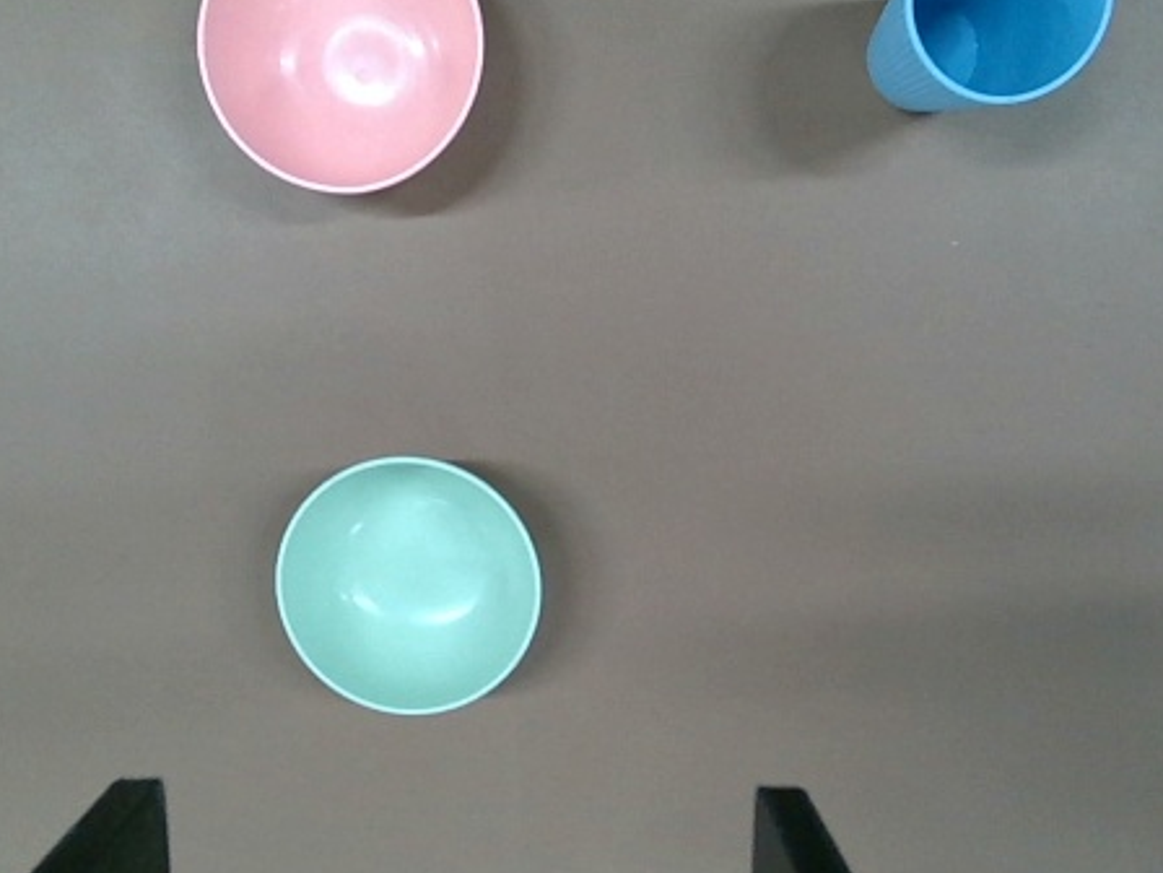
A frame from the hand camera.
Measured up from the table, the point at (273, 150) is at 35 mm.
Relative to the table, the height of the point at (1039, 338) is 0 mm.
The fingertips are 383 mm off the table.
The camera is 536 mm above the table.
